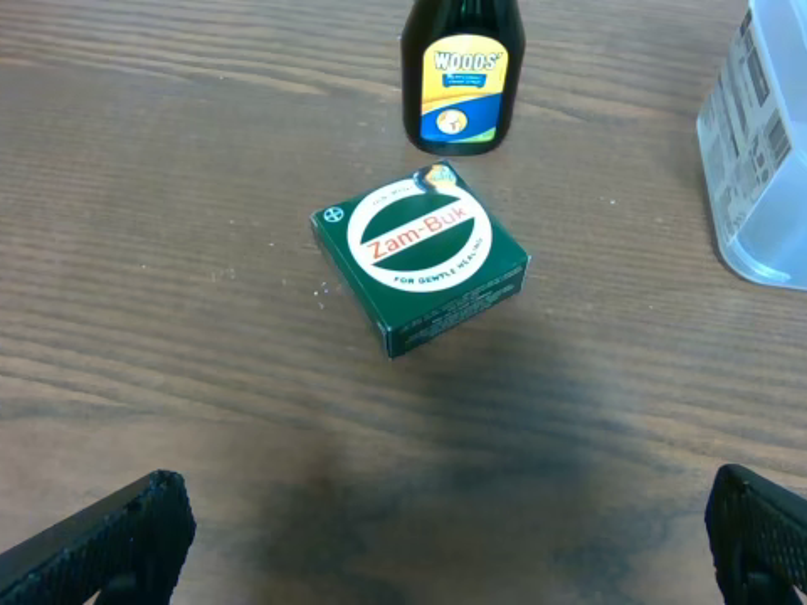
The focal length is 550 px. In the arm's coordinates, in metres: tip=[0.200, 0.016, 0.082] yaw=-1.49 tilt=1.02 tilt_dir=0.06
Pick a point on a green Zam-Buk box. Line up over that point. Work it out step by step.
Green Zam-Buk box: pixel (429, 259)
Spot straight below the gripper: (419, 565)
Error right in the image ≈ 0.000 m
Error up in the image ≈ 0.103 m
Image right, in the arm's axes = (cos(yaw), sin(yaw)) = (cos(-1.49), sin(-1.49)) = (0.081, -0.997)
Image up, in the arm's axes = (-sin(yaw), cos(yaw)) = (0.997, 0.081)
Move = error right × image right + error up × image up = 0.000 × (0.081, -0.997) + 0.103 × (0.997, 0.081) = (0.103, 0.008) m
Goal = tip + move = (0.200, 0.016) + (0.103, 0.008) = (0.303, 0.024) m
Distance to move = √(0.103² + 0.008²) = 0.103 m
Lined up to begin with (within 0.02 m)? 0.103 ≥ 0.02, so no
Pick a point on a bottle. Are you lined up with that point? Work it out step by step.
Bottle: pixel (463, 36)
Spot straight below the gripper: (419, 565)
Error right in the image ≈ 0.011 m
Error up in the image ≈ 0.186 m
Image right, in the arm's axes = (cos(yaw), sin(yaw)) = (cos(-1.49), sin(-1.49)) = (0.081, -0.997)
Image up, in the arm's axes = (-sin(yaw), cos(yaw)) = (0.997, 0.081)
Move = error right × image right + error up × image up = 0.011 × (0.081, -0.997) + 0.186 × (0.997, 0.081) = (0.186, 0.004) m
Goal = tip + move = (0.200, 0.016) + (0.186, 0.004) = (0.386, 0.020) m
Distance to move = √(0.186² + 0.004²) = 0.186 m
Lined up (within 0.02 m)? 0.186 ≥ 0.02, so no
